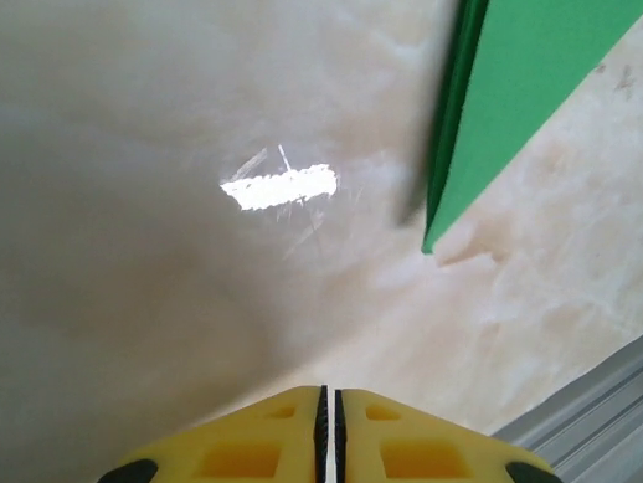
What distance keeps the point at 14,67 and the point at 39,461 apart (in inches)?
2.39

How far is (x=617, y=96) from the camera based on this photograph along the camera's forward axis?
12.8 cm

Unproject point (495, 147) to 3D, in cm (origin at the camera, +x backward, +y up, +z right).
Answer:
(-10.4, 2.0, 3.8)

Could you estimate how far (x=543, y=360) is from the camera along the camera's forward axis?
0.172 metres

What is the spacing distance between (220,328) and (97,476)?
34 mm

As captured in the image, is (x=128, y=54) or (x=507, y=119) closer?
(x=128, y=54)

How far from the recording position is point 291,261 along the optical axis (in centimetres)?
9.0

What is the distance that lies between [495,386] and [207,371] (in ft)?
0.351

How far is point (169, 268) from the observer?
0.253ft

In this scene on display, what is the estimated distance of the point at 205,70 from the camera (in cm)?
6.7

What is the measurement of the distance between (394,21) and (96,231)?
58 mm

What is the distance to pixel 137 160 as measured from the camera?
0.222ft

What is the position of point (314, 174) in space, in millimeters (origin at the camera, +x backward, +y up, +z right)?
(-85, 12, -1)

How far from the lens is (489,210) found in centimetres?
11.7

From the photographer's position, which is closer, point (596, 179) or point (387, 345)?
point (387, 345)

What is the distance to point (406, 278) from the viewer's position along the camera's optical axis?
0.362 ft

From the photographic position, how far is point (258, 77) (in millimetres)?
72

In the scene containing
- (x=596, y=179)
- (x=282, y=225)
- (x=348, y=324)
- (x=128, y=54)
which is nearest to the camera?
(x=128, y=54)

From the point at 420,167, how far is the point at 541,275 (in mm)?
71

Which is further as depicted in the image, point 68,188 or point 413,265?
point 413,265

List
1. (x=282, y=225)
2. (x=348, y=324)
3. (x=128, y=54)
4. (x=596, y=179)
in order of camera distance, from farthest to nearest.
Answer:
(x=596, y=179)
(x=348, y=324)
(x=282, y=225)
(x=128, y=54)

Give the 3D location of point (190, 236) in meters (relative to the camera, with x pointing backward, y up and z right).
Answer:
(-0.077, 0.001, -0.020)

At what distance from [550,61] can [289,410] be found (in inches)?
3.54
